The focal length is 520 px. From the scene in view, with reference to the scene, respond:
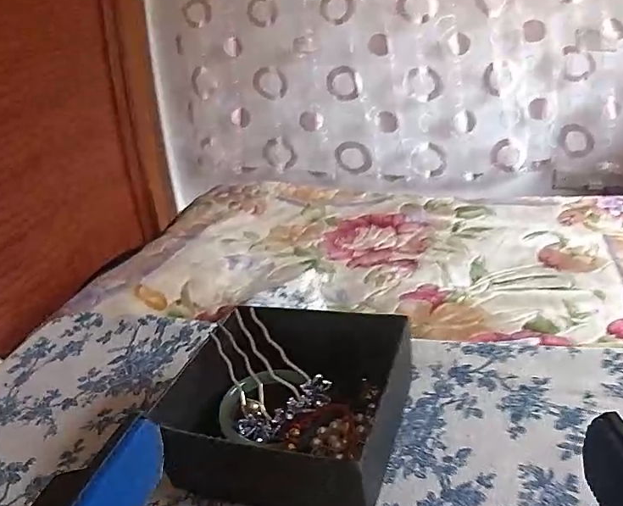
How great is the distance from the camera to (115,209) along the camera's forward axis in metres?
1.349

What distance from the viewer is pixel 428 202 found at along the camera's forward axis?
141.5cm

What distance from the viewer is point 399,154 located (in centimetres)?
215.9

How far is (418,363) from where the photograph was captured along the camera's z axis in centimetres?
37.0

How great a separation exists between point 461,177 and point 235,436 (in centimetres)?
199.1

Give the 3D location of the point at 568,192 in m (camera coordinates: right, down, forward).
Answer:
(1.066, -0.262, 1.989)

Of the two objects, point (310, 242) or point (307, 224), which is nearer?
point (310, 242)

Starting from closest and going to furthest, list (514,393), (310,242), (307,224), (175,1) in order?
(514,393) → (310,242) → (307,224) → (175,1)

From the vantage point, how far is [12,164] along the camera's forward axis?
0.991 metres

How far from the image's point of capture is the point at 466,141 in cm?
205.2

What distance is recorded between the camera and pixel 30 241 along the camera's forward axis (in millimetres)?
1054

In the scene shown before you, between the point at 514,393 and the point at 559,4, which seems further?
the point at 559,4

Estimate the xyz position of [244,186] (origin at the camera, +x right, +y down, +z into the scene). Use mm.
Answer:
(-208, -204, 1599)

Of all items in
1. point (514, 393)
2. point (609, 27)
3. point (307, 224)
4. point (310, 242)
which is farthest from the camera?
point (609, 27)

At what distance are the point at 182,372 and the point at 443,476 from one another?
168mm

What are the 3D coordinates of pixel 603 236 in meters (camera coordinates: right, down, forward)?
(0.698, -0.044, 1.114)

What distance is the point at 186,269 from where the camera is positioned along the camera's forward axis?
1.152m

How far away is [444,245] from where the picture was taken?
1.192 m

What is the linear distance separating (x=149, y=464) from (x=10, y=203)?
1.098 meters

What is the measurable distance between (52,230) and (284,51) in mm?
1351

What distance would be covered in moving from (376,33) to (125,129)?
3.660ft

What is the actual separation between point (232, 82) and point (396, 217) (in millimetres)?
1243

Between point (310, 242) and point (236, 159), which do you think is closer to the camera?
point (310, 242)
